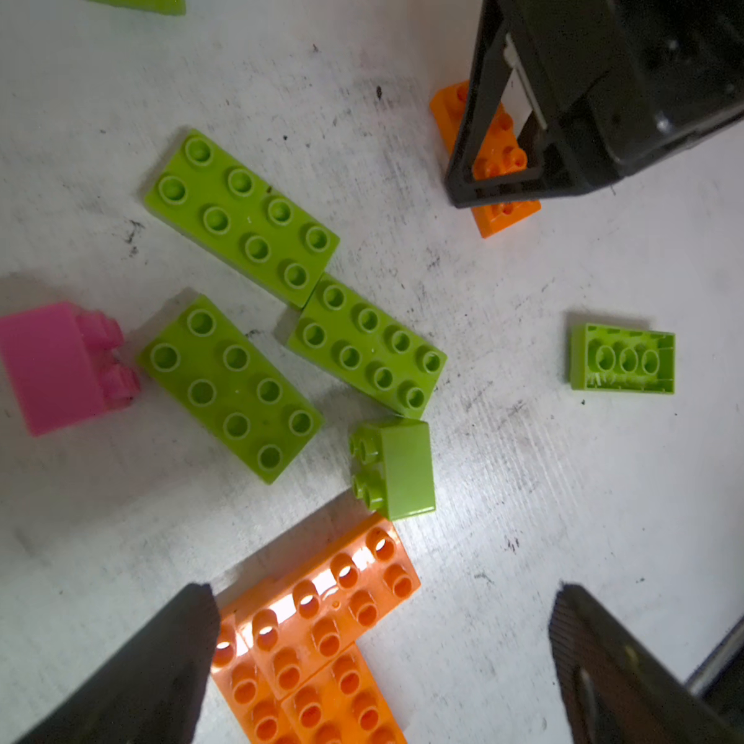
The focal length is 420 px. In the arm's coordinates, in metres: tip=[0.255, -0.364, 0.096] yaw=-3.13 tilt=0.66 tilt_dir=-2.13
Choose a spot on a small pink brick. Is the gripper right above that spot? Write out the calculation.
Small pink brick: pixel (56, 367)
Going straight down, the gripper lands at: (308, 518)
Offset right in the picture ≈ -0.077 m
Offset up in the picture ≈ 0.052 m
Picture right, in the arm's axes = (cos(yaw), sin(yaw)) = (cos(-3.13), sin(-3.13)) = (-1.000, -0.012)
Picture up, in the arm's axes = (-sin(yaw), cos(yaw)) = (0.012, -1.000)
Move = offset right × picture right + offset up × picture up = -0.077 × (-1.000, -0.012) + 0.052 × (0.012, -1.000) = (0.078, -0.051) m
New position = tip + move = (0.255, -0.364) + (0.078, -0.051) = (0.333, -0.415) m
Length of the move = √(0.078² + (-0.051)²) = 0.093 m
Lined up (within 0.02 m)? 0.093 ≥ 0.02, so no
